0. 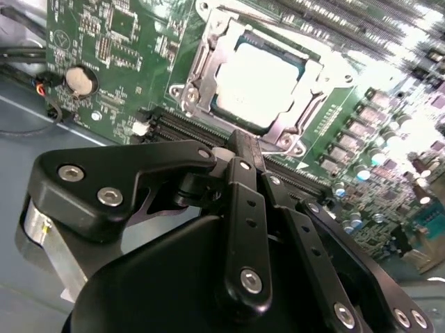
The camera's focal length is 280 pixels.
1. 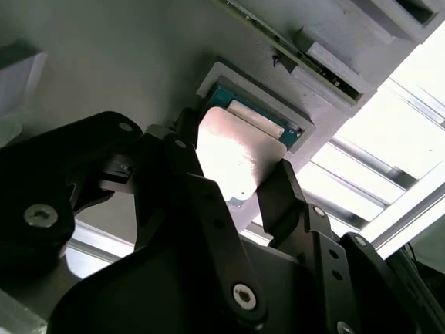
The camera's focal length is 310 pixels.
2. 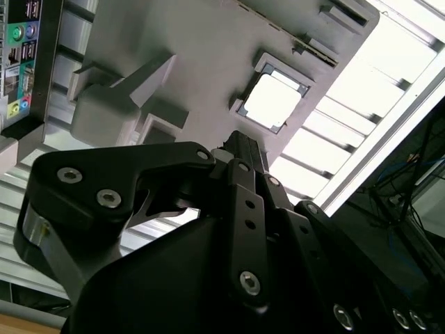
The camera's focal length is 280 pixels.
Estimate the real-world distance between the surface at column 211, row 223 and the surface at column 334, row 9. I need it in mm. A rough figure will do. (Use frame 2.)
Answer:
~205 mm
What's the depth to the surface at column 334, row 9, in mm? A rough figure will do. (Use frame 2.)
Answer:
Approximately 209 mm.
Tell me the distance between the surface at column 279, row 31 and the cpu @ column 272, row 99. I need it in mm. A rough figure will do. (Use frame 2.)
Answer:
Looks like 59 mm.
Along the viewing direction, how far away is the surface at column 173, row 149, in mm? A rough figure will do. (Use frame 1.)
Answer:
Maybe 109 mm.
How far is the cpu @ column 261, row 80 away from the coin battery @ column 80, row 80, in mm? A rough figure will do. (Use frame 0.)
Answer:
Close to 126 mm.
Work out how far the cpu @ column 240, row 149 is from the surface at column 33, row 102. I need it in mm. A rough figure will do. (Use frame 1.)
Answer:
That's roughly 108 mm.
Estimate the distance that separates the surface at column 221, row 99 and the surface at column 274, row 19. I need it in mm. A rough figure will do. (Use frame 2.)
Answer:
I get 85 mm.
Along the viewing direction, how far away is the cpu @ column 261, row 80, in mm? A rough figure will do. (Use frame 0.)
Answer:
Approximately 165 mm.
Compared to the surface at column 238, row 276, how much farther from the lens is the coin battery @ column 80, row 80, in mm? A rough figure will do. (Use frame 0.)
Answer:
The gap is 130 mm.
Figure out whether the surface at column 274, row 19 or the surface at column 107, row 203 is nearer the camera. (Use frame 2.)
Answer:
The surface at column 107, row 203.
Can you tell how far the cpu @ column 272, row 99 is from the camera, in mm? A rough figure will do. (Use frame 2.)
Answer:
About 256 mm from the camera.
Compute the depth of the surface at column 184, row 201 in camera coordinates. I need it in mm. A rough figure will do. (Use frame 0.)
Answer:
Maybe 109 mm.
